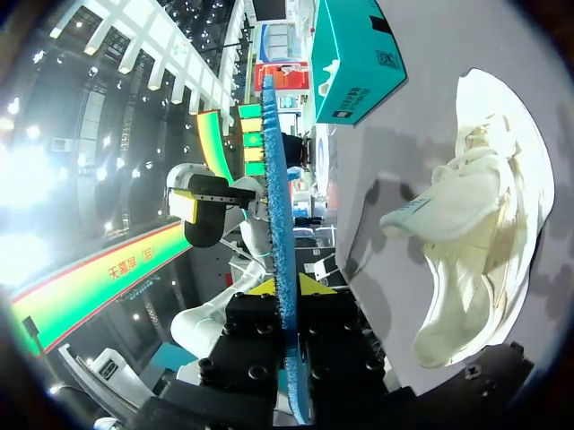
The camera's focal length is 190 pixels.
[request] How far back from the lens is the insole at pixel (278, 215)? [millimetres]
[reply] 74 millimetres
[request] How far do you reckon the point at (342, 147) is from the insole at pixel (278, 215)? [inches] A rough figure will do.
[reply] 32 inches
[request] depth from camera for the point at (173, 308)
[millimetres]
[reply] 5084 millimetres
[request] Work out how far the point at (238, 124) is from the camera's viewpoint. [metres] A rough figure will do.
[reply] 7.68 metres
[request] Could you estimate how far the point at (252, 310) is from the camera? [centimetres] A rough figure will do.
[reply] 7 centimetres
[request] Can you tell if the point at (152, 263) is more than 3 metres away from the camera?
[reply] Yep
